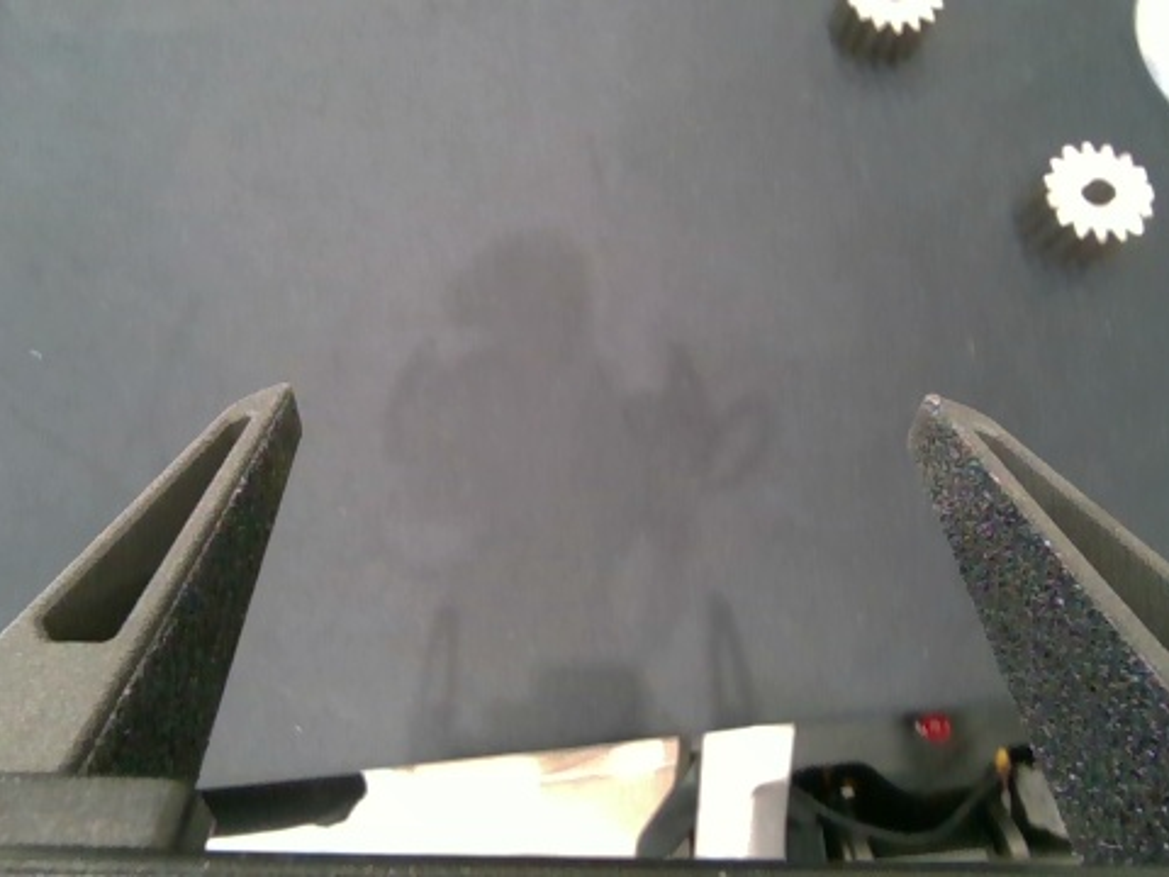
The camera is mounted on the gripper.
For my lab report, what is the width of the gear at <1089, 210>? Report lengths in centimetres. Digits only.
4.4
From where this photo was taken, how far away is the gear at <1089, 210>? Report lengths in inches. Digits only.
12.7
